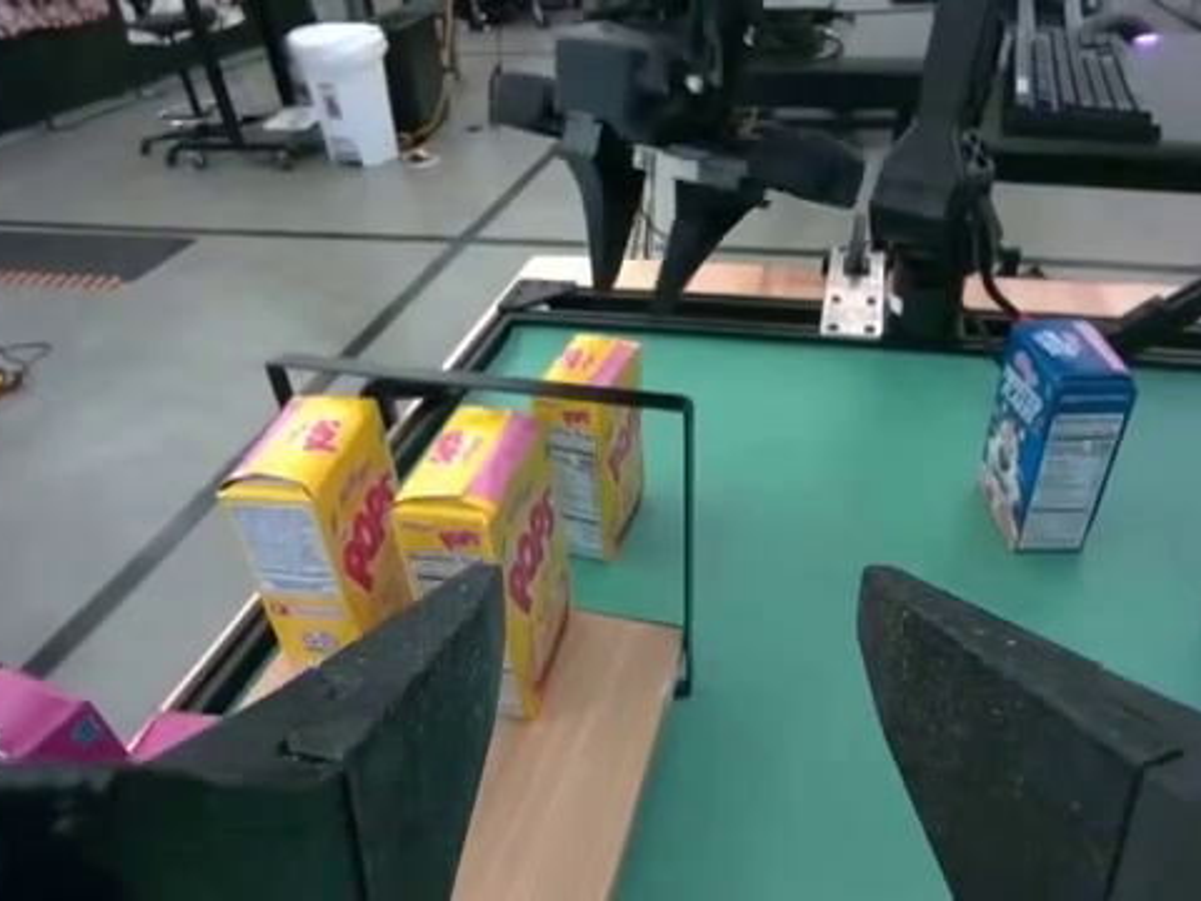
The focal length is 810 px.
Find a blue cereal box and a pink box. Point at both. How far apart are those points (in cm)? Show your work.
Blue cereal box: pixel (1067, 391), depth ≈ 42.5 cm
Pink box: pixel (11, 722), depth ≈ 23.2 cm
Offset across the image ≈ 42.9 cm
Depth offset = 42.5 - 23.2 = 19.3 cm
Straight-line distance = √(offset across the image² + depth offset²) = √(42.9² + 19.3²) = 47.0 cm
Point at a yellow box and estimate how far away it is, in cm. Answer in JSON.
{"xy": [311, 486], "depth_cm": 31.5}
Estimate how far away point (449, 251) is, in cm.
316.4
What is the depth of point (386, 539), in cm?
38.1
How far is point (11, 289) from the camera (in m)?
3.12
